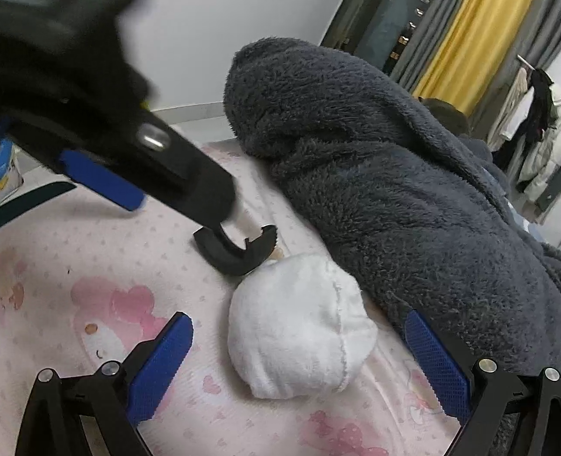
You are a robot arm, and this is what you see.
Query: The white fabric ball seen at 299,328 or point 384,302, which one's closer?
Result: The white fabric ball seen at 299,328.
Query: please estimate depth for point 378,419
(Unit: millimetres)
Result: 111 millimetres.
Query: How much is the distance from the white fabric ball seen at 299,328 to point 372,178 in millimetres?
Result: 134 millimetres.
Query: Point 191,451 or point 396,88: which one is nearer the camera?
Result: Point 191,451.
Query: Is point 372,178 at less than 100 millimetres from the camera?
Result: No.
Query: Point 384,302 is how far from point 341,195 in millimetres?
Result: 84 millimetres.
